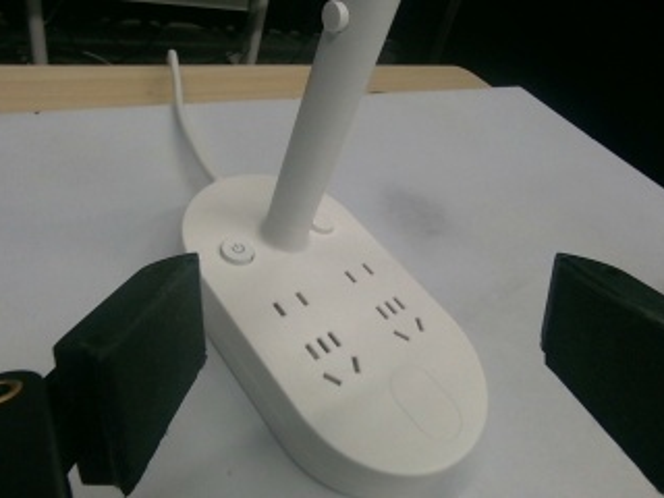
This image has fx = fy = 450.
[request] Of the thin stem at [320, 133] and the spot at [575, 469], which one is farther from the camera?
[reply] The spot at [575, 469].
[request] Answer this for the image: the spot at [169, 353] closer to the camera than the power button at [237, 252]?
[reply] yes
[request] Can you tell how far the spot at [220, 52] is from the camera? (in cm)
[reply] Around 191.6 cm.
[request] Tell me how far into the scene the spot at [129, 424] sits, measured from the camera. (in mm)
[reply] About 68 mm.
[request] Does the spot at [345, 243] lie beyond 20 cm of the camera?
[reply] yes
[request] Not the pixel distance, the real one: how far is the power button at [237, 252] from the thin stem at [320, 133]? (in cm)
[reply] 6.8 cm or so.
